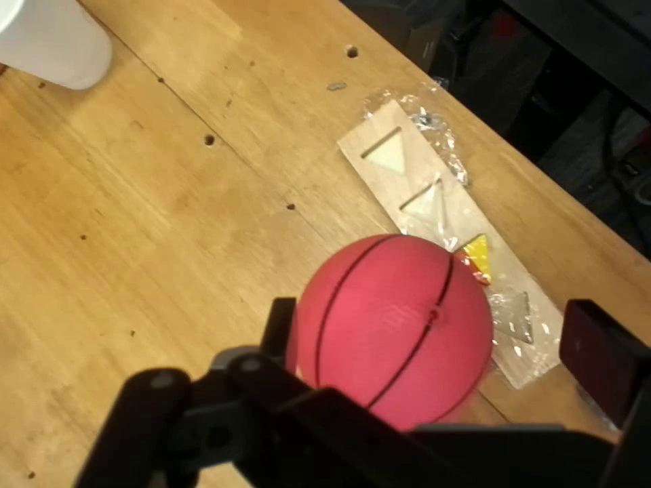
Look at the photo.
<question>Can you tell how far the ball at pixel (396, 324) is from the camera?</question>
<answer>The depth is 0.246 m.</answer>
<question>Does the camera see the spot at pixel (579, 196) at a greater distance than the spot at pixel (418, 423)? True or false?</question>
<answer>True</answer>
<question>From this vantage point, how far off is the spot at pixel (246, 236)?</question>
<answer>0.391 m.</answer>
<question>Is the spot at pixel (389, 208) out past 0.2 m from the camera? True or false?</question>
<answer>True</answer>
